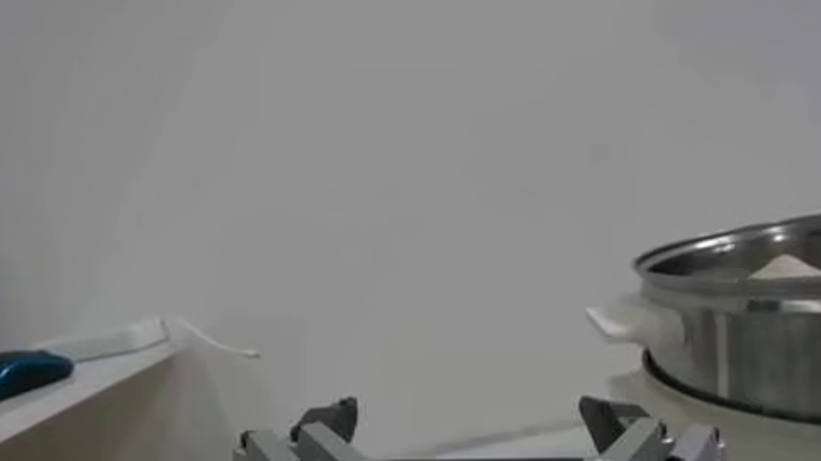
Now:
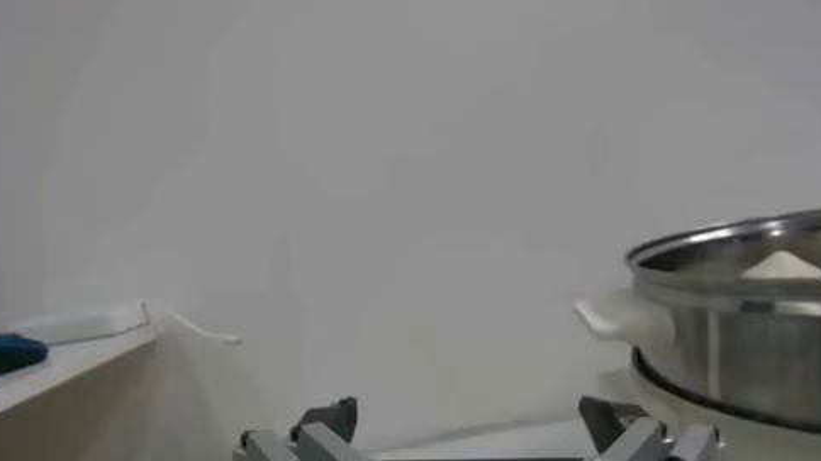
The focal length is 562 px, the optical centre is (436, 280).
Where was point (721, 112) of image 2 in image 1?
[722, 121]
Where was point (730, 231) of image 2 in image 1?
[734, 237]
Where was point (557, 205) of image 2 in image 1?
[564, 215]
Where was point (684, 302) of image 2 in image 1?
[692, 304]
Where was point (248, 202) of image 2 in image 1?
[263, 219]
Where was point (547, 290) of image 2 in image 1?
[556, 298]
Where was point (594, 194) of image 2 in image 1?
[600, 203]
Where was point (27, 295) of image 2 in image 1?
[49, 314]
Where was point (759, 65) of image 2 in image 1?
[757, 74]
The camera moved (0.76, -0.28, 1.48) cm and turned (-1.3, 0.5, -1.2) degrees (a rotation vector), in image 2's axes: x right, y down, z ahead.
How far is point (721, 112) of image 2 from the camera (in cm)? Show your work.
In image 1: (722, 121)
Lens distortion: small
Without the rotation = (722, 121) rotated by (1.3, -0.5, 1.2) degrees = (721, 114)
Disparity in y = 114 - 112 = 2 px, too small to triangulate
Depth ~ 65.1 cm
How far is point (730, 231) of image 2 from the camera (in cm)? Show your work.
In image 1: (734, 237)
Lens distortion: small
Without the rotation = (734, 237) rotated by (1.3, -0.5, 1.2) degrees = (729, 231)
Disparity in x = 729 - 730 = -1 px, too small to triangulate
Depth ~ 46.4 cm
